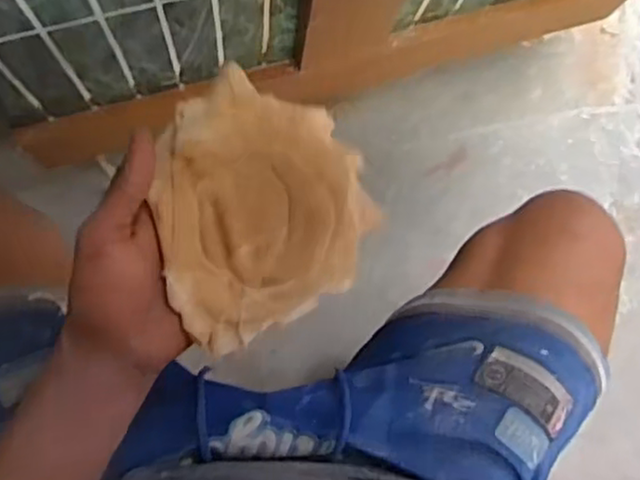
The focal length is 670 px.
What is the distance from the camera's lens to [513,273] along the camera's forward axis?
636 millimetres

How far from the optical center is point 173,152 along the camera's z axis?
408mm

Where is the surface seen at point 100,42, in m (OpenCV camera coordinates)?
(-0.193, -0.174, 0.591)

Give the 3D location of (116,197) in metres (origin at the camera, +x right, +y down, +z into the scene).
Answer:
(-0.115, -0.024, 0.381)

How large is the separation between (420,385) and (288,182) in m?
0.26

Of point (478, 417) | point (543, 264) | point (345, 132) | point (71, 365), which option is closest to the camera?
point (71, 365)

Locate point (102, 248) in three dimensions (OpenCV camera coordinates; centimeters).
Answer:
(-12.4, 0.5, 38.2)

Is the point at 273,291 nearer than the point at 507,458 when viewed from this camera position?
Yes

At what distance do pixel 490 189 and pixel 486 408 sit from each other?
1.386ft

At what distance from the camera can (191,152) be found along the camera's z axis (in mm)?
410

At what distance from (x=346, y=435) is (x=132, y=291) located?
0.24m

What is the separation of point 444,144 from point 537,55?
202mm

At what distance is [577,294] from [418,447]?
8.22 inches

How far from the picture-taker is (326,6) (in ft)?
2.04

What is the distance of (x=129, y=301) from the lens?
15.39 inches

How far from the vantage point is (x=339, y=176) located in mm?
418

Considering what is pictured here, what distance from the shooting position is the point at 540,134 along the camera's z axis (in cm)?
94.7

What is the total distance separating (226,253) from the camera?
41.1cm

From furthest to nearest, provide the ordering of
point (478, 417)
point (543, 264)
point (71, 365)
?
point (543, 264) → point (478, 417) → point (71, 365)

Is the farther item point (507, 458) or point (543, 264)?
point (543, 264)

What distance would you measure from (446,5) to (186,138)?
1.472 ft

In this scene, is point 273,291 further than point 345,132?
No

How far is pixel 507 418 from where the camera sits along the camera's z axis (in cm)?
56.9
